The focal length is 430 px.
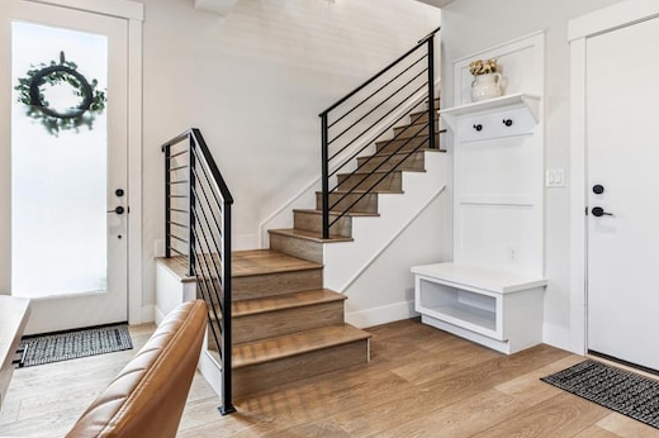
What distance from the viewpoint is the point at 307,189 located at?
13.1ft

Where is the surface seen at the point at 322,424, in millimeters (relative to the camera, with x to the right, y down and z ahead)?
(-35, 925, 1952)

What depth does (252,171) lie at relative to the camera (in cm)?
370

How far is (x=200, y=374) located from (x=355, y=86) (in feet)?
9.91

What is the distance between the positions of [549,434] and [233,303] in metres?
1.74

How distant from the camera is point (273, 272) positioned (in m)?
2.75

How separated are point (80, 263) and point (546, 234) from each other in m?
3.30

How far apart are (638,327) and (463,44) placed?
239 cm

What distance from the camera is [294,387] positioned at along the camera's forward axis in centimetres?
230

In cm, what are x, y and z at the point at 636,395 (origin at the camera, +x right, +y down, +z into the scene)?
(154, 89, 225)

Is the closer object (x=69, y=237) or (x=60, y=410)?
(x=60, y=410)

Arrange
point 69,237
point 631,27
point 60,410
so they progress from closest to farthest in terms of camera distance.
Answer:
point 60,410, point 631,27, point 69,237

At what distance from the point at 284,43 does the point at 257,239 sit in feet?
5.87

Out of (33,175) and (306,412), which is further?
(33,175)

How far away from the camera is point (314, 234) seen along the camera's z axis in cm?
337

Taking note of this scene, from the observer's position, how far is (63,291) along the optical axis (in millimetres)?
2974

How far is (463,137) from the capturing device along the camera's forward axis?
356 centimetres

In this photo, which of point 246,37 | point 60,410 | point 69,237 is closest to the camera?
point 60,410

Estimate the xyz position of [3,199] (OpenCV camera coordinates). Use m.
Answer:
(-2.20, -0.13, 2.76)

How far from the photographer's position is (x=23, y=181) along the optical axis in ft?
9.25

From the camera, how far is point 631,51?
2.53m

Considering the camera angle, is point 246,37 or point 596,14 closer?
point 596,14

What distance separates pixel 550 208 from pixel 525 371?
1.11 m
